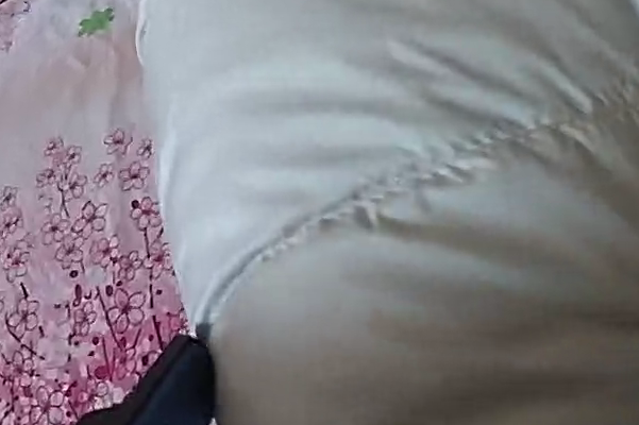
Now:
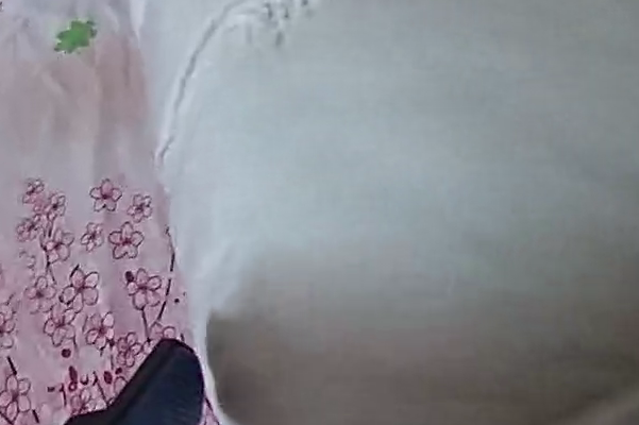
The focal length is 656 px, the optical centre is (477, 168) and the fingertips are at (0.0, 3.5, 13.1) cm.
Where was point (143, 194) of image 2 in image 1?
[150, 137]
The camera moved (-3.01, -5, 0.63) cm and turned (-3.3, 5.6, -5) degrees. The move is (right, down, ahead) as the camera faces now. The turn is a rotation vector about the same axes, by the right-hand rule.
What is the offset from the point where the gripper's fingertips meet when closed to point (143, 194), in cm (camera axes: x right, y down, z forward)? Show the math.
Match in image 1: (150, 137)
Lens distortion: noticeable, but triangulation still works here
With the camera's turn undone = (150, 137) rotated by (3.3, -5.6, 5) degrees = (69, 63)
Disparity in y = 63 - 194 = -131 px
Pixels from centre = 63 - 168 = -105 px
Depth = (focal length × move down - pixels from centre × move ahead) / disparity = (656 × (-5) - (-105) × 0.63) / (-131) = (-3280 - (-66.15)) / (-131) = -3213.85 / (-131) = 24.5 cm
Right of the camera ≈ -13.8 cm
Down from the camera ≈ 1.1 cm
Offset = (right, down, depth) - fingertips = (-13.8, 1.1, 24.5) - (0.0, 3.5, 13.1) = (-13.8, -2.4, 11.4) cm
Is that point where the fingertips would close? no
